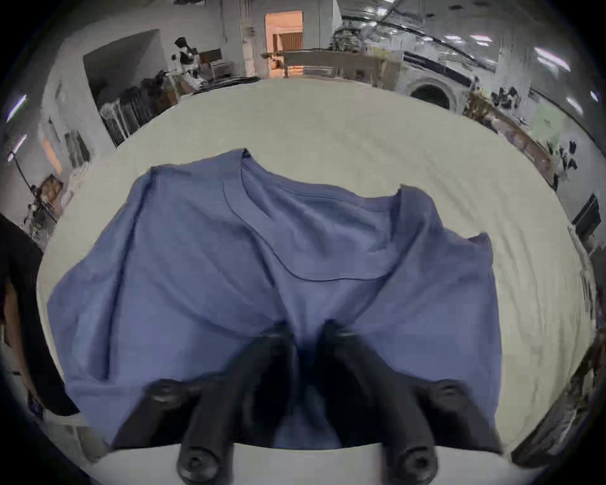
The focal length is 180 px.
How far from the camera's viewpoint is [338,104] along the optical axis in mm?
336

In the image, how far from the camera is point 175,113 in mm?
394

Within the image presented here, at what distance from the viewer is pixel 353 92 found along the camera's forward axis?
0.440 m

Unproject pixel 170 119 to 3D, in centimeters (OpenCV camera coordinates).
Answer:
(-38.9, -36.0, 36.0)

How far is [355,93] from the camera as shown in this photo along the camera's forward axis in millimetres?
437

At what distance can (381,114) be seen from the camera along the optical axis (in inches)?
12.41

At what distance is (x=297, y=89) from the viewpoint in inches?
16.79

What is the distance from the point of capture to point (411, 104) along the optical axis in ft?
1.449

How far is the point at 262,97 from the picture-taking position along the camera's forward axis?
36.7cm

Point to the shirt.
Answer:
(229, 245)
